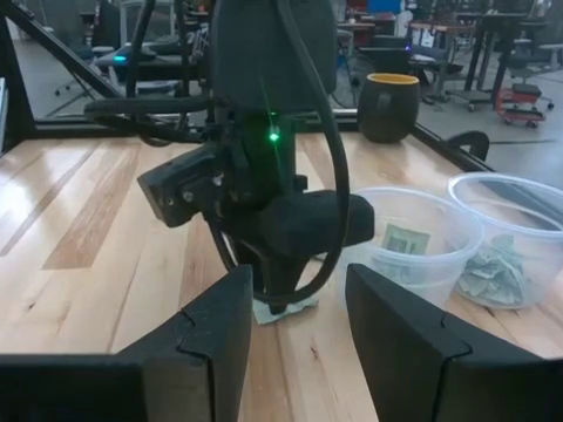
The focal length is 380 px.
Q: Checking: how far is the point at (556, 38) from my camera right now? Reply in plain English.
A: The point at (556, 38) sits 152.5 inches from the camera.
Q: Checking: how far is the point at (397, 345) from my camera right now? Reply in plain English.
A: The point at (397, 345) sits 3.0 inches from the camera.
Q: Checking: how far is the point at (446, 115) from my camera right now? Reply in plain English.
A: The point at (446, 115) sits 147.6 inches from the camera.
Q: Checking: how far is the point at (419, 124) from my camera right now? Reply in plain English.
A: The point at (419, 124) sits 29.7 inches from the camera.
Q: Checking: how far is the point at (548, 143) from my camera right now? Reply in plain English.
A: The point at (548, 143) sits 135.2 inches from the camera.
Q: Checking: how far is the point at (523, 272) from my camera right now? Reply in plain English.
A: The point at (523, 272) sits 11.6 inches from the camera.
